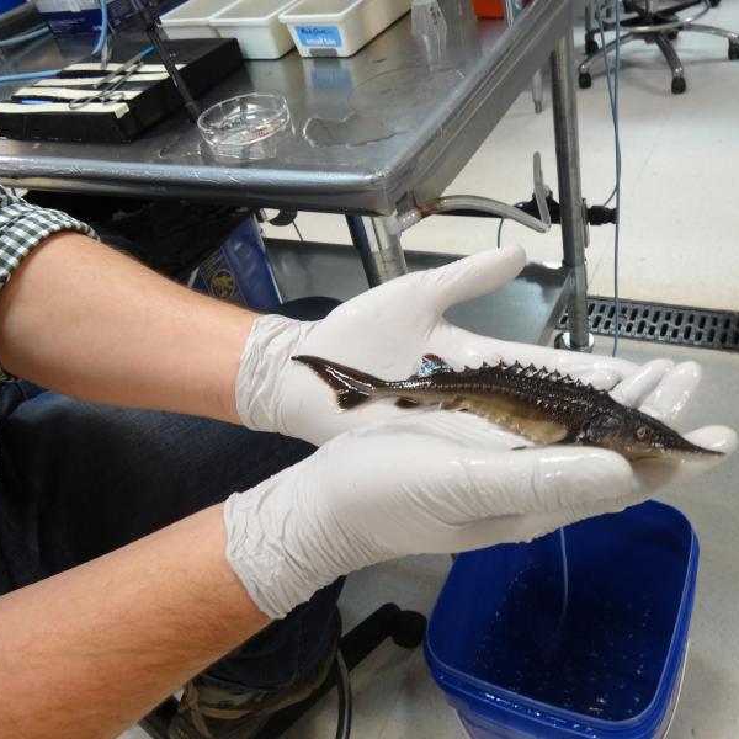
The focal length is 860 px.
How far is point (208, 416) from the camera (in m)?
0.419
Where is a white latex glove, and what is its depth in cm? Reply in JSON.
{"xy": [407, 339], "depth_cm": 42.2}
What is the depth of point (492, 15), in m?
0.521
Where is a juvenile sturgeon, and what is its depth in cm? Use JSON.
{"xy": [517, 403], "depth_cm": 38.5}
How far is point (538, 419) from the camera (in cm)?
38.2
